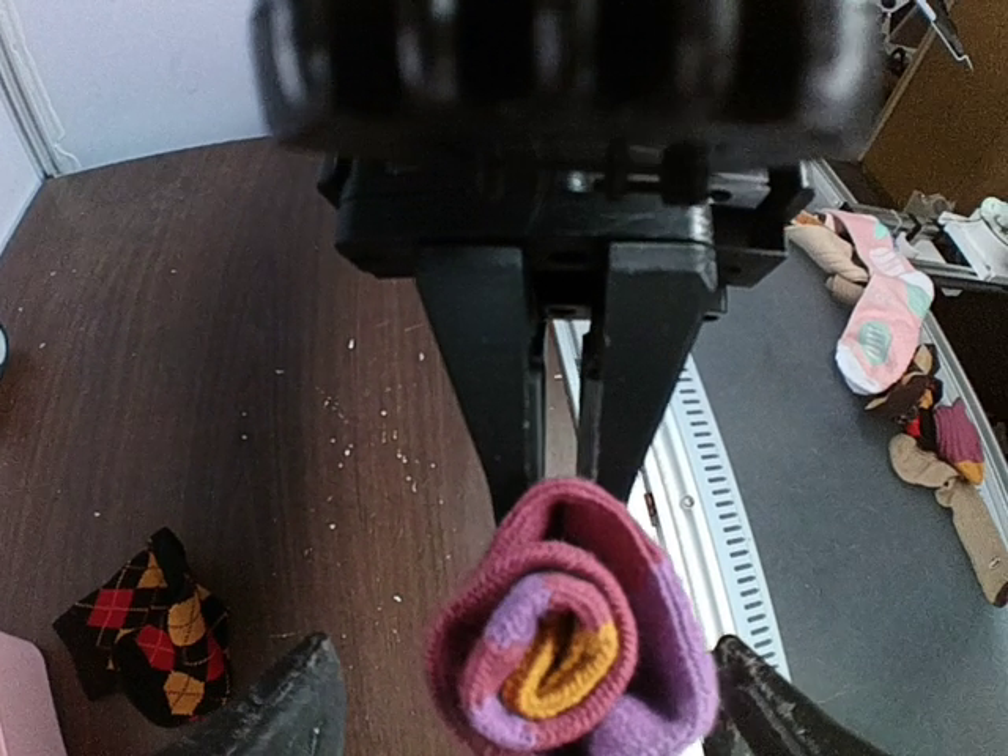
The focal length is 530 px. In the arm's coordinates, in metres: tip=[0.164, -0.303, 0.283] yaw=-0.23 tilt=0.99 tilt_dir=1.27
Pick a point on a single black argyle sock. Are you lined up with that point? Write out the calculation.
Single black argyle sock: pixel (150, 622)
Going straight down, the gripper lands at: (523, 669)
Offset right in the picture ≈ -0.249 m
Offset up in the picture ≈ 0.011 m
Picture right, in the arm's axes = (cos(yaw), sin(yaw)) = (cos(-0.23), sin(-0.23)) = (0.974, -0.228)
Picture up, in the arm's axes = (-sin(yaw), cos(yaw)) = (0.228, 0.974)
Move = offset right · picture right + offset up · picture up = -0.249 · (0.974, -0.228) + 0.011 · (0.228, 0.974) = (-0.240, 0.067) m
Goal = tip + move = (0.164, -0.303) + (-0.240, 0.067) = (-0.076, -0.236) m
Length of the move = √((-0.240)² + 0.067²) = 0.249 m
Lined up (within 0.02 m)? 0.249 ≥ 0.02, so no
